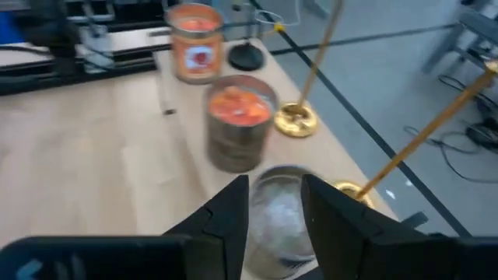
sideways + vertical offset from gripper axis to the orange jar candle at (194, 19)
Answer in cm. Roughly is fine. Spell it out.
nine centimetres to the left / nine centimetres up

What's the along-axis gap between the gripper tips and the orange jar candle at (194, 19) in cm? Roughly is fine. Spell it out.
twenty-nine centimetres

